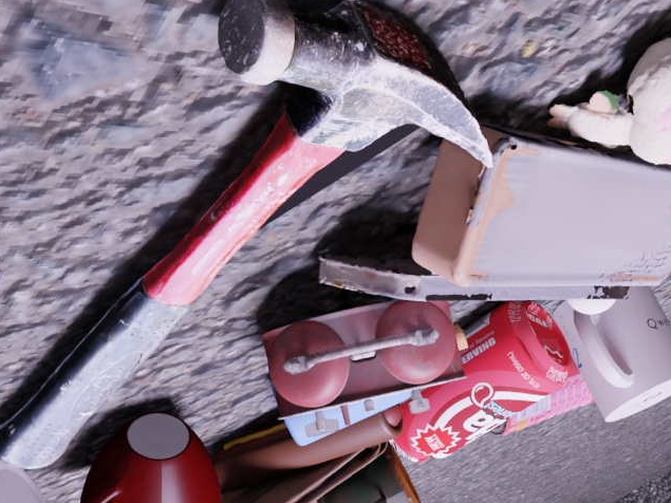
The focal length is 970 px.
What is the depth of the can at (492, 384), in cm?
72.8
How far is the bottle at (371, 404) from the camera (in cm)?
64.8
